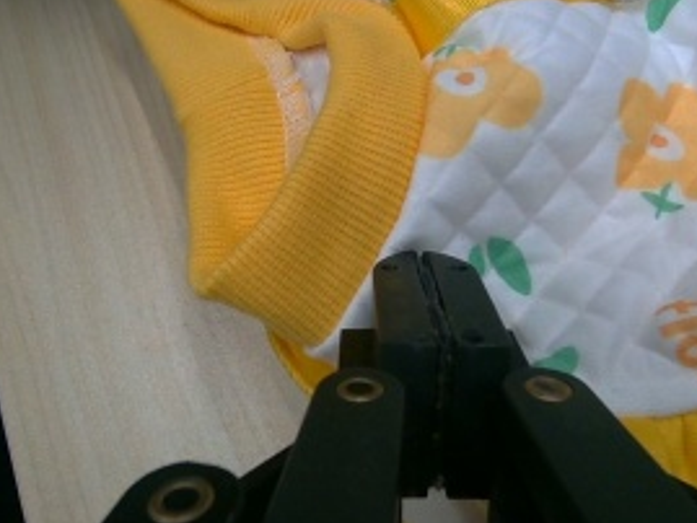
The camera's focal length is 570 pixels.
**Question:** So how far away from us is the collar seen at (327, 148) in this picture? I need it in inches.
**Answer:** About 3.4 inches.

